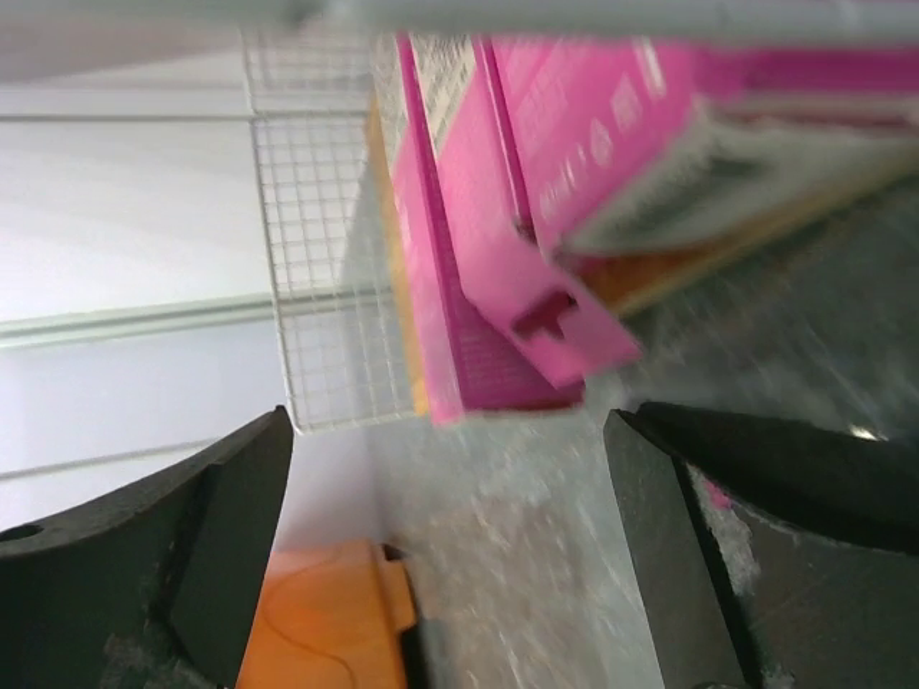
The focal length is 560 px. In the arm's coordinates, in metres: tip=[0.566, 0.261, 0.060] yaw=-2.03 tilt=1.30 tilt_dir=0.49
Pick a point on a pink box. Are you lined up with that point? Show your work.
Pink box: pixel (474, 369)
Spot straight below the gripper: (596, 402)
Offset right in the image ≈ 0.018 m, ignoring height (the point only appears left of the landing spot because of the viewpoint)
Offset up in the image ≈ 0.021 m
Image right, in the arm's axes = (cos(yaw), sin(yaw)) = (cos(-2.03), sin(-2.03)) = (-0.443, -0.896)
Image up, in the arm's axes = (-sin(yaw), cos(yaw)) = (0.896, -0.443)
Move = offset right · image right + offset up · image up = 0.018 · (-0.443, -0.896) + 0.021 · (0.896, -0.443) = (0.011, -0.025) m
New position = tip + move = (0.566, 0.261) + (0.011, -0.025) = (0.577, 0.236) m
Length of the move = √(0.011² + (-0.025)²) = 0.027 m
Lined up (within 0.02 m)? 0.027 ≥ 0.02, so no
